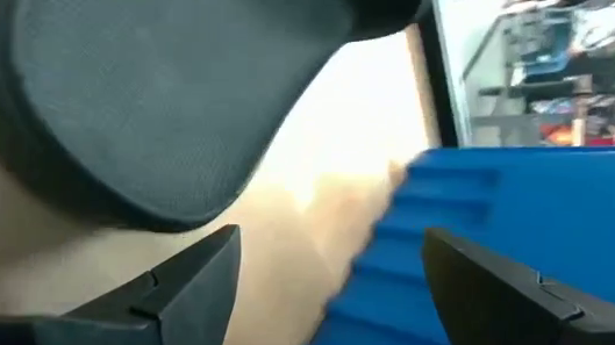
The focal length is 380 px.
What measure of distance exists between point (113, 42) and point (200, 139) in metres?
0.033

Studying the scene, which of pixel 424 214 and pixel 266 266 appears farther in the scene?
pixel 424 214

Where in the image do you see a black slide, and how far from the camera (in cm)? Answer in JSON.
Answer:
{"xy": [154, 96], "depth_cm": 9.8}

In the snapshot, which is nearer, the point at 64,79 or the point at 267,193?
the point at 64,79

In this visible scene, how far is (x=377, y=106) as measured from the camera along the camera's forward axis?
0.241m

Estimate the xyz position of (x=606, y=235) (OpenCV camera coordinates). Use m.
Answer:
(0.132, 0.028, 0.165)

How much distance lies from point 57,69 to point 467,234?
19.0 cm

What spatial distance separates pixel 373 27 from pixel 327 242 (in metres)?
0.107

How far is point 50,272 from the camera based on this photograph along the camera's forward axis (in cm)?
9.8

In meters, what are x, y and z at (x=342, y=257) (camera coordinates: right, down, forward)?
(0.019, 0.047, 0.208)

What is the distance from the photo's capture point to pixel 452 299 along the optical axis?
0.293 feet

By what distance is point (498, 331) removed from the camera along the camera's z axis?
73mm

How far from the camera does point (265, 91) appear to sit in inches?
5.12

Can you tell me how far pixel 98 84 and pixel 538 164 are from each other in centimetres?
22.6

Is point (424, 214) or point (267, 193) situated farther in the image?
point (424, 214)

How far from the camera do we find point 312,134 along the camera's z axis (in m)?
0.188

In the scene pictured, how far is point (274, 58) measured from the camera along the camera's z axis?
0.133 meters

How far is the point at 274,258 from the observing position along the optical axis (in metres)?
0.167
